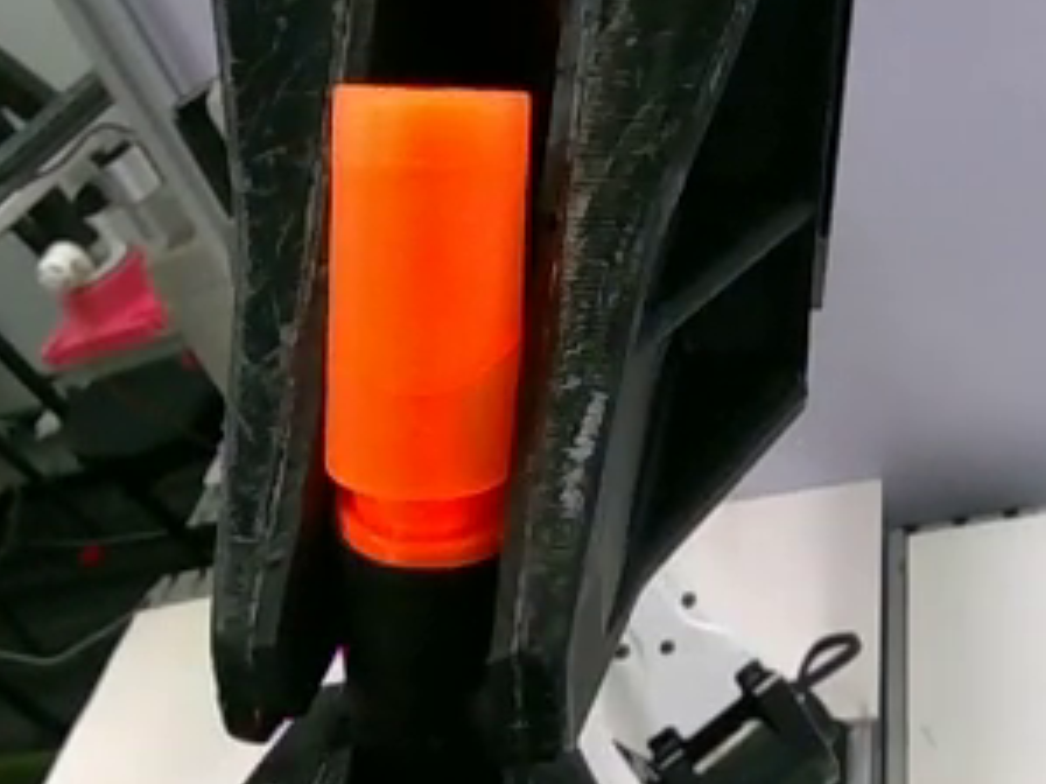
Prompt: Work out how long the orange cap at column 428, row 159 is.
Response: around 3.7cm

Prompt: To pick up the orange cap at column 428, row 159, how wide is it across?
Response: around 1.5cm

